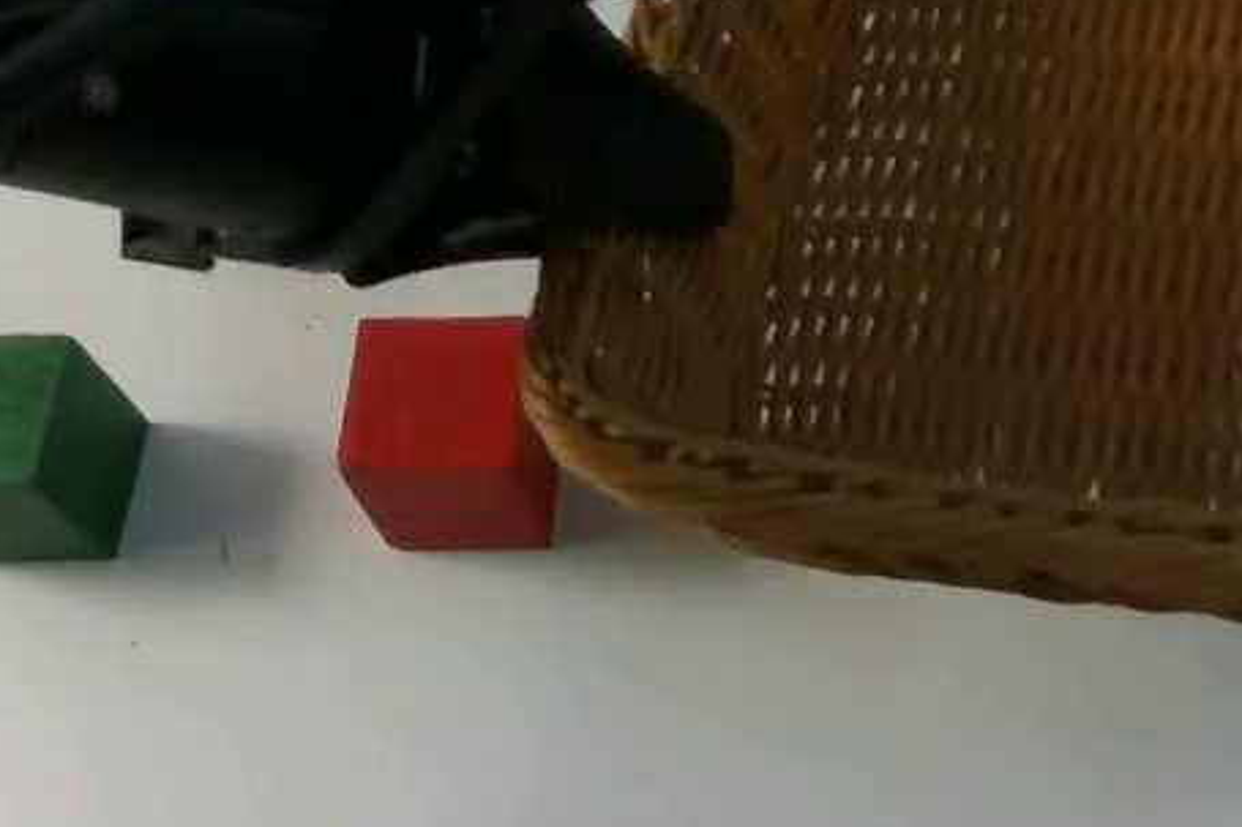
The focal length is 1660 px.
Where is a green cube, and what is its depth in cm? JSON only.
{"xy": [15, 443], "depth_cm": 46.5}
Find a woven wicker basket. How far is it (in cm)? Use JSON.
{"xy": [1147, 271], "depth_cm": 39.9}
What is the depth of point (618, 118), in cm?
31.4
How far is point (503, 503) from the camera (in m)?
0.464
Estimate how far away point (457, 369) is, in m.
0.459
